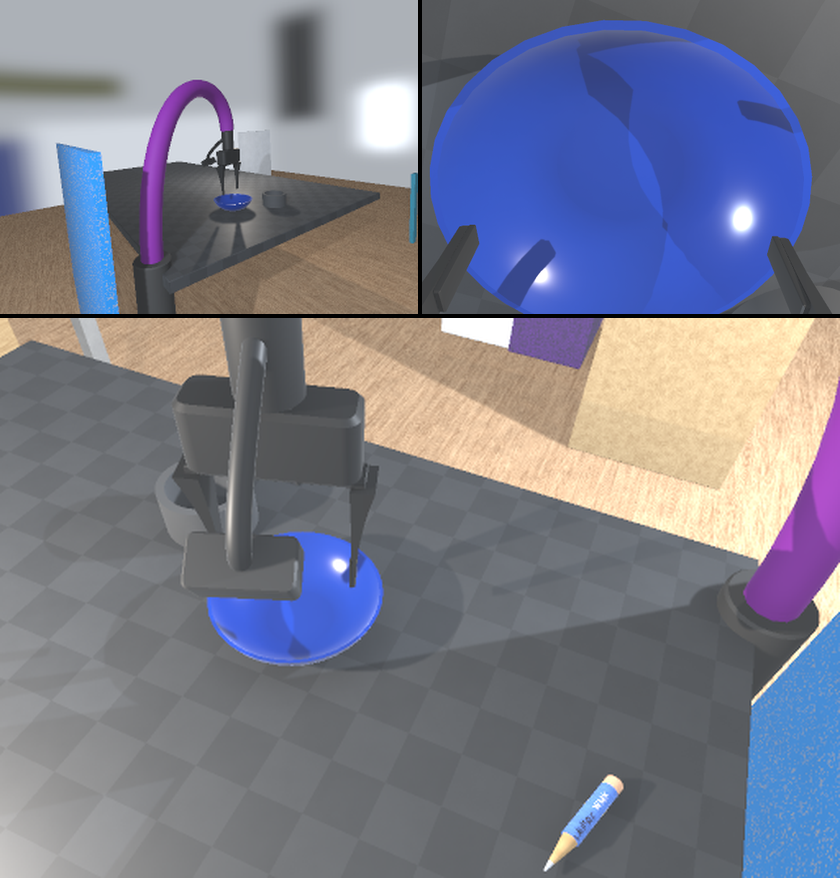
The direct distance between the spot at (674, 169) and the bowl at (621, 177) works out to 3 cm.
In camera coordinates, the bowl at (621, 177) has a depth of 20 cm.
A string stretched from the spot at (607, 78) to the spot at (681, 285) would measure 11 cm.
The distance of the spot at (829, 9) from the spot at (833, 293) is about 16 cm.
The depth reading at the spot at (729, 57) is 13 cm.
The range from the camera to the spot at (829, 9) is 16 cm.
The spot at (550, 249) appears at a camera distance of 21 cm.
